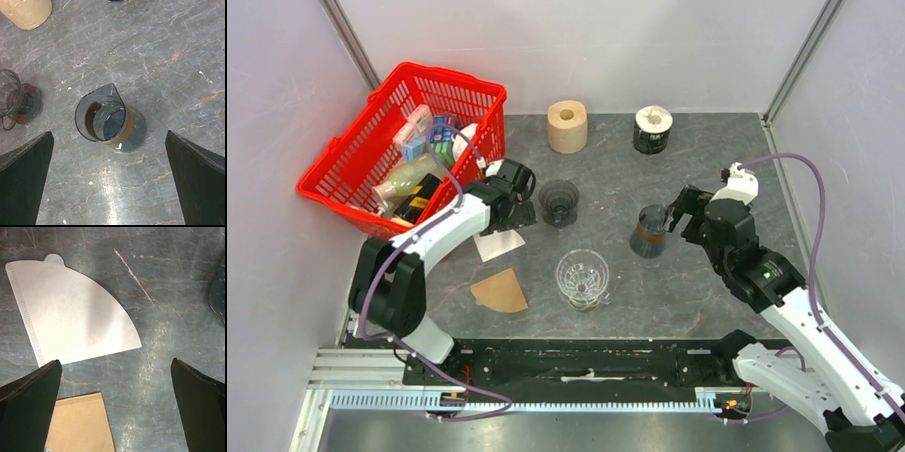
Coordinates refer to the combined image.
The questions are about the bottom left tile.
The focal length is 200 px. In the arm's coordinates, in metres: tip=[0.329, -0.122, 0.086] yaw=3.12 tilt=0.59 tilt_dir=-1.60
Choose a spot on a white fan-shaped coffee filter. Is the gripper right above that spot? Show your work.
White fan-shaped coffee filter: pixel (71, 316)
Going straight down, the gripper lands at: (116, 337)
Error right in the picture ≈ -0.047 m
Error up in the picture ≈ 0.024 m
Picture right, in the arm's axes = (cos(yaw), sin(yaw)) = (cos(3.12), sin(3.12)) = (-1.000, 0.022)
Picture up, in the arm's axes = (-sin(yaw), cos(yaw)) = (-0.022, -1.000)
Move = error right × picture right + error up × picture up = -0.047 × (-1.000, 0.022) + 0.024 × (-0.022, -1.000) = (0.046, -0.025) m
New position = tip + move = (0.329, -0.122) + (0.046, -0.025) = (0.375, -0.147) m
Distance to move = √(0.046² + (-0.025)²) = 0.052 m
Lined up (within 0.02 m)? 0.052 ≥ 0.02, so no
